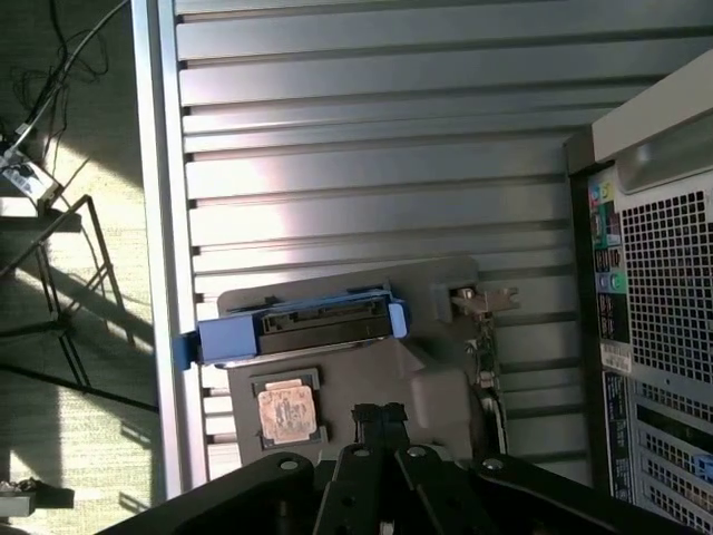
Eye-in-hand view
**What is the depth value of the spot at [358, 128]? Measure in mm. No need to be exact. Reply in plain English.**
From where the picture was taken, the spot at [358, 128] is about 372 mm away.

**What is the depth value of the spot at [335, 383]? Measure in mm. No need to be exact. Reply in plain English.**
From where the picture was taken, the spot at [335, 383] is about 361 mm away.

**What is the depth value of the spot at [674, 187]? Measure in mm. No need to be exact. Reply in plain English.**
From where the picture was taken, the spot at [674, 187] is about 264 mm away.

